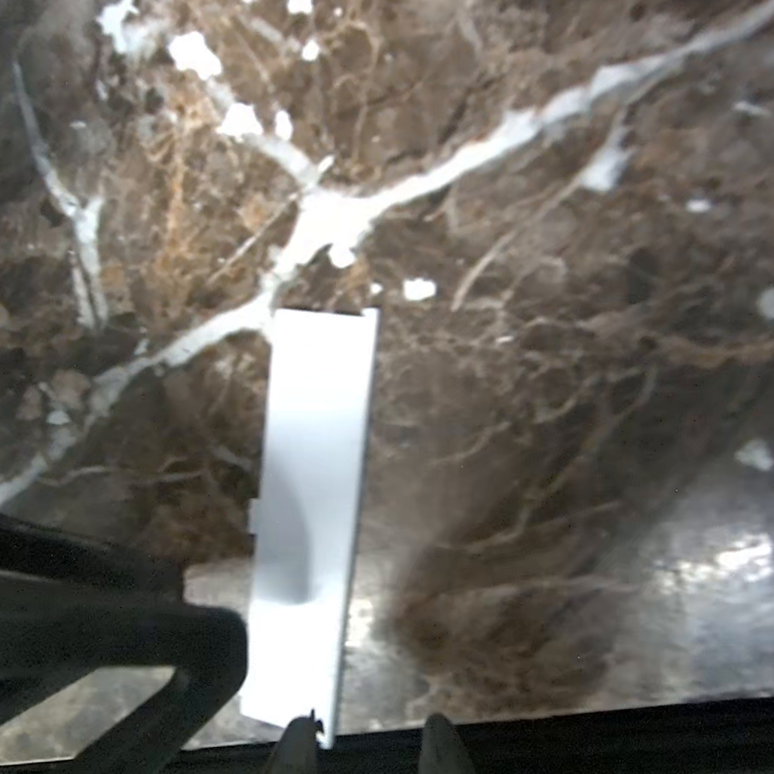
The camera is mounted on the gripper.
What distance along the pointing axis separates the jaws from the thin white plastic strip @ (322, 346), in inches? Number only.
2
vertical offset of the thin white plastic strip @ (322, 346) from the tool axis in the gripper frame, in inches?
up by 2
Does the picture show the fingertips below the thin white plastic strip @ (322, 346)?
yes
